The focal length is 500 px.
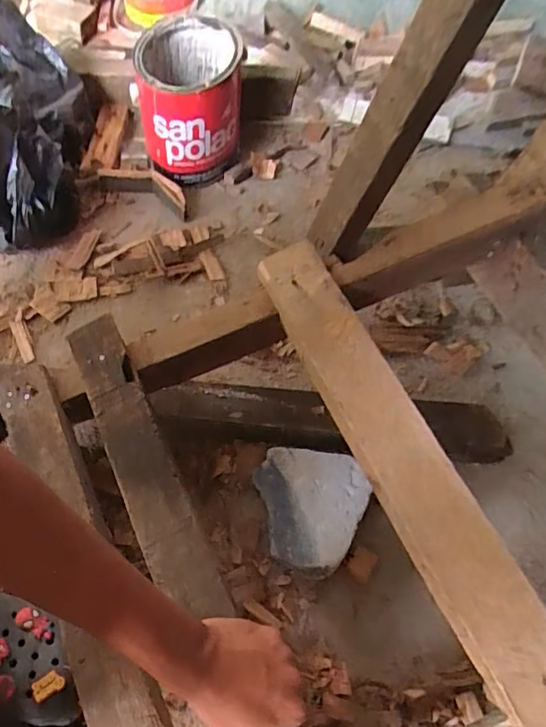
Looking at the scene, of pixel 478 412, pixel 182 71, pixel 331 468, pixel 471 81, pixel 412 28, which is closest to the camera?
pixel 412 28

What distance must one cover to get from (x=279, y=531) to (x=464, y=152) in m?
0.733

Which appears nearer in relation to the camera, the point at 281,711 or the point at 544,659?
the point at 281,711

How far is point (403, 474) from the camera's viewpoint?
0.445 metres

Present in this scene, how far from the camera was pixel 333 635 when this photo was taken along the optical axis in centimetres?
55.9

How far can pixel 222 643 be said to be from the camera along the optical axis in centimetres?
34.6

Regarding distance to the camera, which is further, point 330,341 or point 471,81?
point 471,81

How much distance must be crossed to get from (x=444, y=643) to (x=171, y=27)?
0.895 metres

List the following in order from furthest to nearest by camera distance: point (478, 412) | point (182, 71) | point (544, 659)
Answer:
point (182, 71)
point (478, 412)
point (544, 659)

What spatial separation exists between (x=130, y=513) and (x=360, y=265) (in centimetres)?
34.5

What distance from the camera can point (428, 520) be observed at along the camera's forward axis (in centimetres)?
42.3

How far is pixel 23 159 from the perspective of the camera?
747mm

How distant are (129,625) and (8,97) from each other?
79.0 cm

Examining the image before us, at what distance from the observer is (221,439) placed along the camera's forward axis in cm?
63.0

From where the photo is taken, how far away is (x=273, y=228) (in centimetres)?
88.3

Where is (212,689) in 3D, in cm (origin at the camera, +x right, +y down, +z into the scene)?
(-4.2, 24.1, 32.1)

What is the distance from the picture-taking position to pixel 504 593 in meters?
0.396

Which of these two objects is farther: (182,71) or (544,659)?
(182,71)

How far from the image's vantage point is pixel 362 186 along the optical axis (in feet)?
1.843

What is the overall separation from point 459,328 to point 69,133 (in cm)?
66.1

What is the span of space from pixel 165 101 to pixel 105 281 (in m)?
0.262

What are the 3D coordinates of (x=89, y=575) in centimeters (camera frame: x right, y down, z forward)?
(-11.3, 13.3, 27.2)

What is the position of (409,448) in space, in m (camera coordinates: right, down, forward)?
(0.109, 0.083, 0.460)
